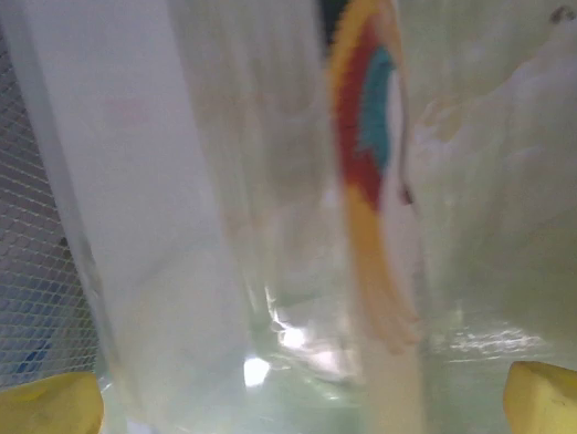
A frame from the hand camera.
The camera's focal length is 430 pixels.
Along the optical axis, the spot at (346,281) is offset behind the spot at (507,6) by 3.3 centimetres.
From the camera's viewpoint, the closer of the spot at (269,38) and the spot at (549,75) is the spot at (549,75).
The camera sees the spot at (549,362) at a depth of 10.7 centimetres.
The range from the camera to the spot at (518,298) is 10.6 centimetres.
